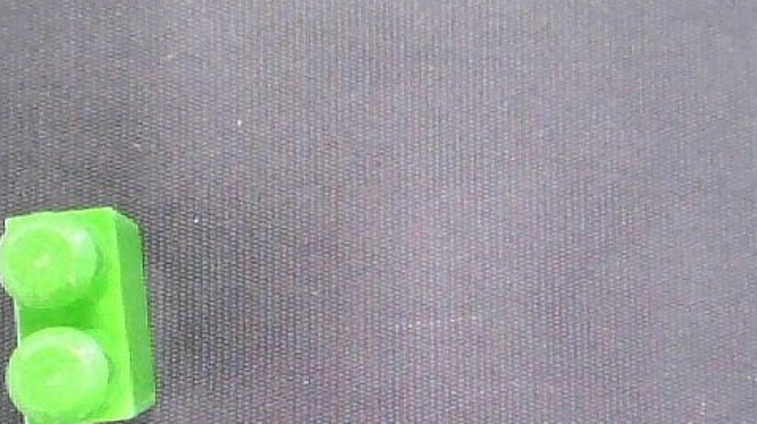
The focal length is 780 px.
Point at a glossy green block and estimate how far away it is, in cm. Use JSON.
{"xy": [67, 265], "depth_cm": 20.9}
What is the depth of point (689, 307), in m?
0.26
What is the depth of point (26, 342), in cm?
20.6
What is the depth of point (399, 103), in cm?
25.7
